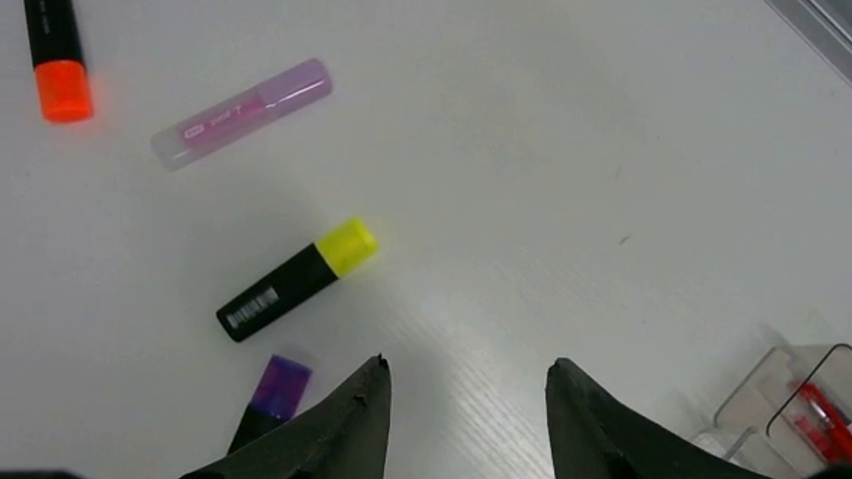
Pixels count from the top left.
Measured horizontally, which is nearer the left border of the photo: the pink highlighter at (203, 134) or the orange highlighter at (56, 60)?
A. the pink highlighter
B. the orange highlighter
B
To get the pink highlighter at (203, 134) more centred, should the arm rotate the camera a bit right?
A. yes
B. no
B
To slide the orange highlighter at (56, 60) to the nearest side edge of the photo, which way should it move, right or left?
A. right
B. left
B
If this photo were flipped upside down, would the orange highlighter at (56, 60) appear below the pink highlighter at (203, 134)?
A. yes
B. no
A
